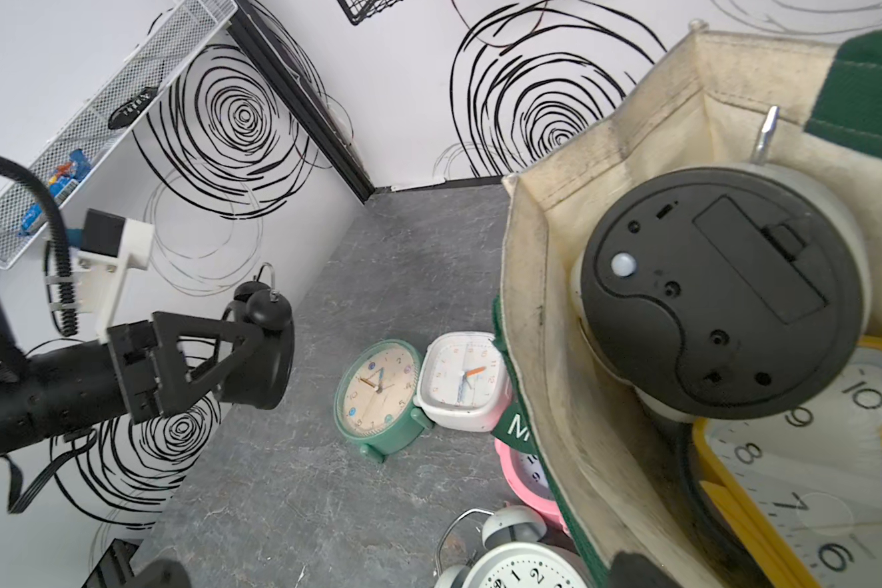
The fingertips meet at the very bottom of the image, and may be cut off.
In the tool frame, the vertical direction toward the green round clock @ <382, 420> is down.
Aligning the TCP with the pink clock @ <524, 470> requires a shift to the right.
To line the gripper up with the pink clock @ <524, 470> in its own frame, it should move 10.3 cm to the right and 18.1 cm down.
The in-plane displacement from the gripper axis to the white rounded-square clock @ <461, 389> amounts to 6.1 cm to the right and 16.8 cm down.
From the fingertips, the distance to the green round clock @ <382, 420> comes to 40.0 cm.
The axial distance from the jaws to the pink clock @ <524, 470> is 22.1 cm.
